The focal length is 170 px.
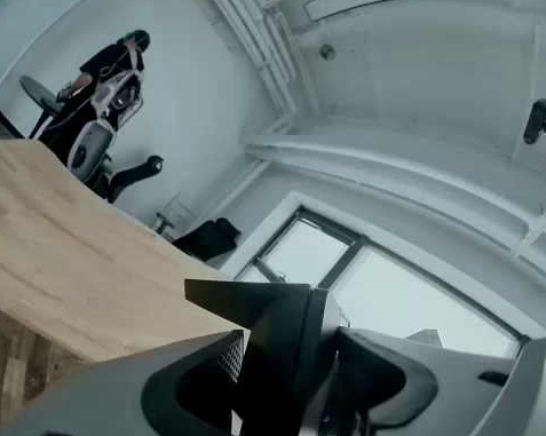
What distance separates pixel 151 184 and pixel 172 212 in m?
0.45

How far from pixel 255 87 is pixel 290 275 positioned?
2.67 meters

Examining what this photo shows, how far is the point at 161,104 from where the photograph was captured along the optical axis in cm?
177.4

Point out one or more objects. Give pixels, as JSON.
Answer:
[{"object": "telephone", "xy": [278, 364]}]

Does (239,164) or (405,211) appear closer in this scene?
(405,211)

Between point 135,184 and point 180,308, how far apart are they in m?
2.14

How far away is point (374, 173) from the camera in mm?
1191

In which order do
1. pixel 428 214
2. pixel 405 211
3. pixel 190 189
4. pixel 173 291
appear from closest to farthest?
pixel 173 291 → pixel 428 214 → pixel 405 211 → pixel 190 189

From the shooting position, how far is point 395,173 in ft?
3.56

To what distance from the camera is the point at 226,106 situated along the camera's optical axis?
7.363 feet

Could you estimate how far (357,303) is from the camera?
4.124 ft

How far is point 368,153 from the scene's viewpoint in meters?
1.12

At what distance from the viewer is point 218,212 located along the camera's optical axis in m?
2.24

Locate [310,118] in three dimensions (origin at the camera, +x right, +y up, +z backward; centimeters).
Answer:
(58.9, 164.9, -267.2)

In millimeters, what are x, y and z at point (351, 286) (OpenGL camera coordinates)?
(705, -602, -1368)

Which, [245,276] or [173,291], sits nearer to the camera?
[173,291]

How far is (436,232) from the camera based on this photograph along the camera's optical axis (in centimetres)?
98.1

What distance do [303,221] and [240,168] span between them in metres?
1.35
